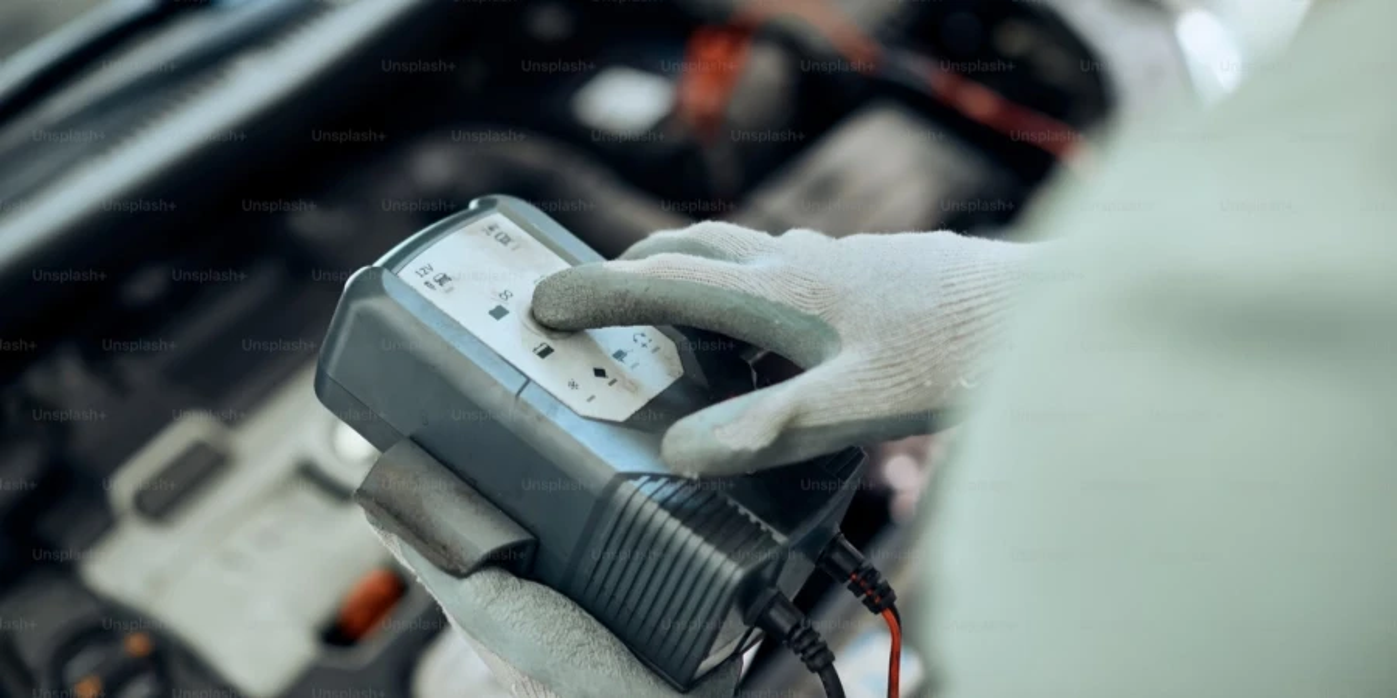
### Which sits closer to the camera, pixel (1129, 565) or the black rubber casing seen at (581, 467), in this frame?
Comparing pixel (1129, 565) and the black rubber casing seen at (581, 467), the smaller distance from the camera belongs to pixel (1129, 565).

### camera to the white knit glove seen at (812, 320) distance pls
The distance between the lens and the white knit glove seen at (812, 320) is 49.2 cm.

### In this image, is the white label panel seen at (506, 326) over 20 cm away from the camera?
yes

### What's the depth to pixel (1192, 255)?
The distance between the camera and pixel (1192, 255) comes out to 32.6 cm.

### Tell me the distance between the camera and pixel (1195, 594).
From where the picture was taken, pixel (1195, 594) is about 31.6 cm away.

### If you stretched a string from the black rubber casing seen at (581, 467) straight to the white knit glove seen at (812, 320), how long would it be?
The real-world distance between the black rubber casing seen at (581, 467) and the white knit glove seen at (812, 320) is approximately 9.3 cm.

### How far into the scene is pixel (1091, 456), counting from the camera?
Relative to the camera, pixel (1091, 456) sits at a depth of 32.5 cm.

